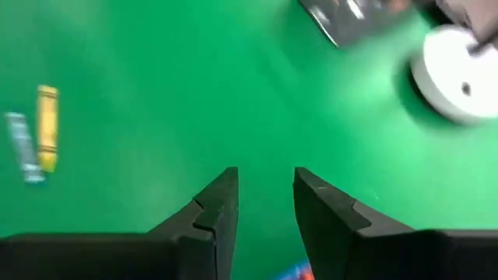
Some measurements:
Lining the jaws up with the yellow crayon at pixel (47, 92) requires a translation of 22.9 cm left and 0.5 cm up.
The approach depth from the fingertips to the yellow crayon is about 17.8 cm.
